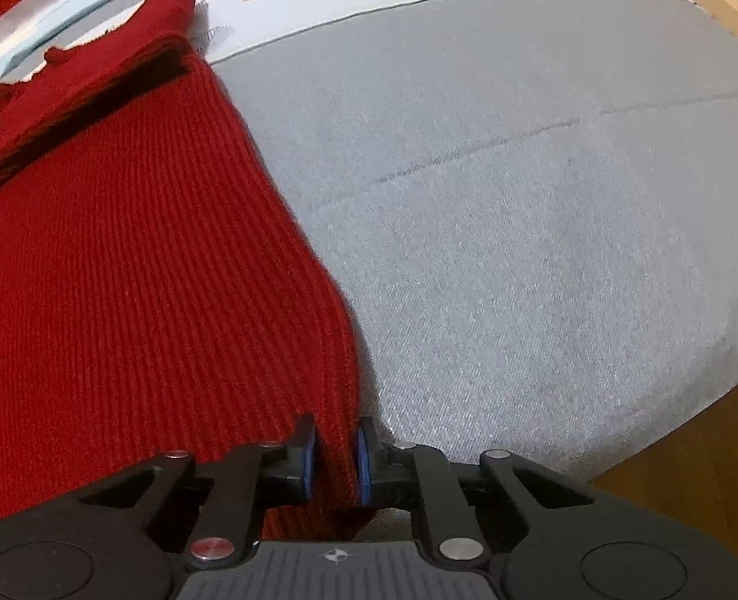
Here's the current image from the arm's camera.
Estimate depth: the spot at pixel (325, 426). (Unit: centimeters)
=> Approx. 14.6 centimeters.
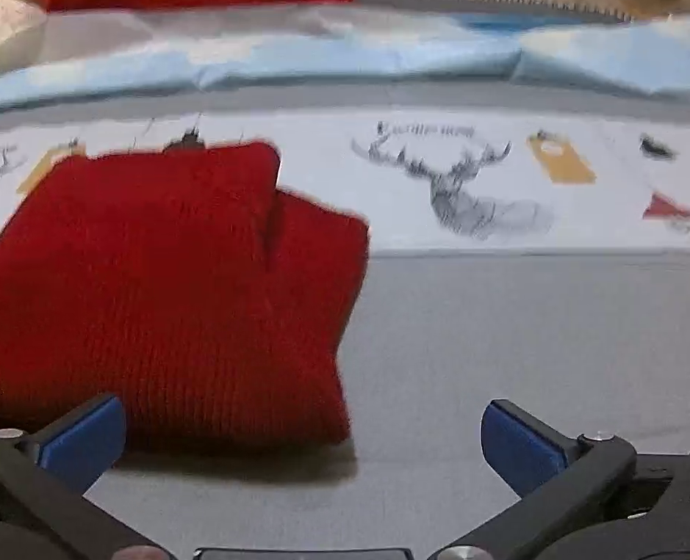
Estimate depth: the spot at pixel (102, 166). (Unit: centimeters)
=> Approx. 41.9 centimeters.
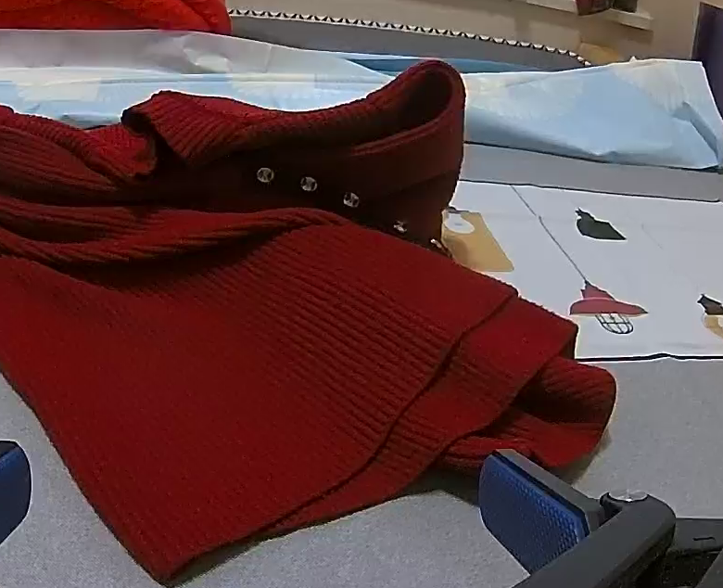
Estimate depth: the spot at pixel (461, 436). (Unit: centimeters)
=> Approx. 39.0 centimeters.
